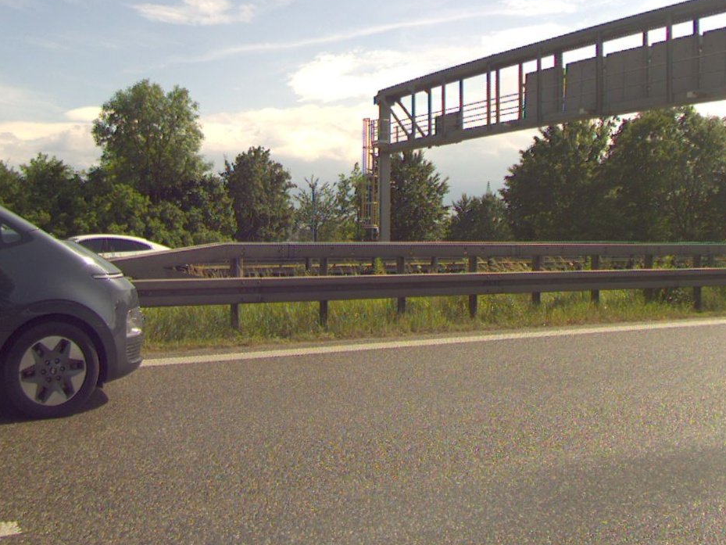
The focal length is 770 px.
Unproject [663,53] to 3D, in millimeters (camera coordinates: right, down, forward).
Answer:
(9032, -6444, 24755)

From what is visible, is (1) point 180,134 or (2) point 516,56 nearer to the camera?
(2) point 516,56

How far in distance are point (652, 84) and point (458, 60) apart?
838 centimetres

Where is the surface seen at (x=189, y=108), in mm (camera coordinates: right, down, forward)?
(-8583, -7801, 36963)

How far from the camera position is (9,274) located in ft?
17.4

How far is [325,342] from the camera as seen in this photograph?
898 cm

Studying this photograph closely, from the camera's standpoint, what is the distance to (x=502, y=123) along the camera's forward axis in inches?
1195

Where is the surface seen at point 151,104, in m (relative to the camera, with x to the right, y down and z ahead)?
(-10.10, -7.75, 35.55)

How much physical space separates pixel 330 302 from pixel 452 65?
23304mm

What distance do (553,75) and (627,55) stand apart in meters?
2.97

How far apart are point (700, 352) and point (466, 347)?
8.31ft

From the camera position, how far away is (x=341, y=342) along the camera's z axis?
9043 mm

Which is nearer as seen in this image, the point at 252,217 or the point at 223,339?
the point at 223,339

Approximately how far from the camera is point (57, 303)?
17.8 feet

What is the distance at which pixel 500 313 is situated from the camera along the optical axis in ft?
38.6

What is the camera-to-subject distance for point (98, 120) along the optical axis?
35281mm

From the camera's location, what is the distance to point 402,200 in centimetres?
5081

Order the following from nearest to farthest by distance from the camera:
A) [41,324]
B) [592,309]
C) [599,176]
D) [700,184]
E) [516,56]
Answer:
[41,324] < [592,309] < [516,56] < [599,176] < [700,184]

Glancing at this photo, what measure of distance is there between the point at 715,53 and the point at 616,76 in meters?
3.35

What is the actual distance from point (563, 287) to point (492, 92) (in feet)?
64.5

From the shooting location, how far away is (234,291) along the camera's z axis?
9420 mm

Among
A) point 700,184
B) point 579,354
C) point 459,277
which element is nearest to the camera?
point 579,354

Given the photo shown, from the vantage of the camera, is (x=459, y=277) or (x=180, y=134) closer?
(x=459, y=277)
